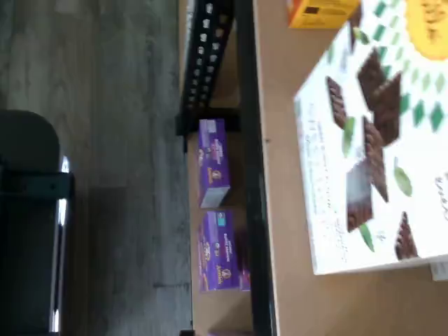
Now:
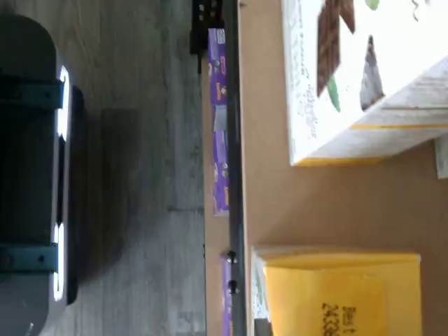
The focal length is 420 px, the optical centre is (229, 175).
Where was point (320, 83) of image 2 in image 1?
[350, 222]
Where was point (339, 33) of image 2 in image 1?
[372, 196]
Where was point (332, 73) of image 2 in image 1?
[364, 221]
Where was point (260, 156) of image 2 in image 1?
[289, 267]
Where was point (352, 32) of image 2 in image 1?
[385, 201]
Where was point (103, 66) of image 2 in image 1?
[92, 147]
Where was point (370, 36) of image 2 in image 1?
[404, 212]
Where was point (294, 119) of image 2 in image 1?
[319, 238]
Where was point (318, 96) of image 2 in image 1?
[349, 231]
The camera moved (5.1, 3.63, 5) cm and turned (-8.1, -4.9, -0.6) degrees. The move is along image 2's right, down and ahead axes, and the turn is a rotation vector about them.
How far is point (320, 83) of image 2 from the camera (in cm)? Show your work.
In image 1: (350, 222)
Lens distortion: small
Corrected for the turn = (350, 222) rotated by (8.1, 4.9, 0.6) degrees = (389, 164)
Parallax in y = 164 − 83 = 81 px
Pixels from centre = 164 − 175 = -11 px
Depth = (focal length × move down − pixels from centre × move ahead) / parallax = (420 × 3.63 − (-11) × 5) / 81 = (1524.6 − (-55)) / 81 = 1579.6 / 81 = 19.5 cm
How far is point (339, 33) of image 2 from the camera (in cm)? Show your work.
In image 1: (372, 196)
Lens distortion: small
Corrected for the turn = (372, 196) rotated by (8.1, 4.9, 0.6) degrees = (414, 138)
Parallax in y = 138 − 33 = 105 px
Pixels from centre = 138 − 175 = -37 px
Depth = (focal length × move down − pixels from centre × move ahead) / parallax = (420 × 3.63 − (-37) × 5) / 105 = (1524.6 − (-185)) / 105 = 1709.6 / 105 = 16.3 cm
